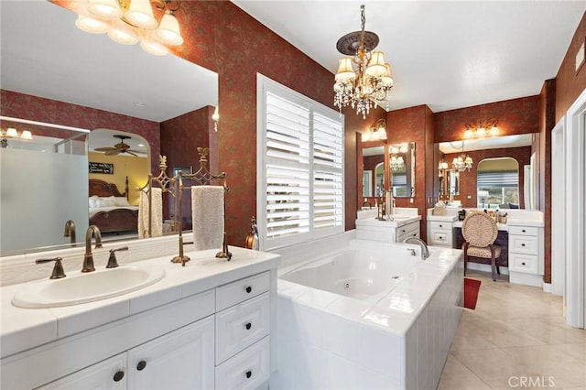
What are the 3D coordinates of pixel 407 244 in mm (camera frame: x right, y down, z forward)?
(1287, 559, 2992)

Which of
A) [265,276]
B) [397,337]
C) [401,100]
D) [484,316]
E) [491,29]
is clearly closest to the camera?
[397,337]

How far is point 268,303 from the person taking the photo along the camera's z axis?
59.8 inches

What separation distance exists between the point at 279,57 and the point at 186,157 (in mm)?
1355

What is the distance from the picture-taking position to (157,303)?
1011 millimetres

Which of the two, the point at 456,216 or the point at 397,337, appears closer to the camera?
the point at 397,337

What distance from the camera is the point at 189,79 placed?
5.74 ft

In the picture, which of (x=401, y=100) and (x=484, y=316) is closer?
(x=484, y=316)

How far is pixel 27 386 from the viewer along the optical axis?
741 millimetres

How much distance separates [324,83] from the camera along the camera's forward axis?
3010 millimetres

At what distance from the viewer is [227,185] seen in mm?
1956

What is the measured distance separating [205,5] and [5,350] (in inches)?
80.0

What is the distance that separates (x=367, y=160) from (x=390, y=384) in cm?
329

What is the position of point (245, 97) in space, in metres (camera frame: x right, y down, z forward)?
(-0.37, -0.77, 2.10)

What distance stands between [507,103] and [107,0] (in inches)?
194

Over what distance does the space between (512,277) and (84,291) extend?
189 inches

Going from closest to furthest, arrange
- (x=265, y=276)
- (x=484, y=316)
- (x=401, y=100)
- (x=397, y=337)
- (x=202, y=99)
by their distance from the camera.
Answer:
(x=397, y=337) → (x=265, y=276) → (x=202, y=99) → (x=484, y=316) → (x=401, y=100)

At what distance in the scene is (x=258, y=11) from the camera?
207 centimetres

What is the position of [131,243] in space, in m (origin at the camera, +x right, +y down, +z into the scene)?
(-0.87, 0.26, 1.44)

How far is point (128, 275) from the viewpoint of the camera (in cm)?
128

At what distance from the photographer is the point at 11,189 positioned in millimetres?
1097

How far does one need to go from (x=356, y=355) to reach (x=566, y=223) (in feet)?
8.70

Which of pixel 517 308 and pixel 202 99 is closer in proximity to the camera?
pixel 202 99
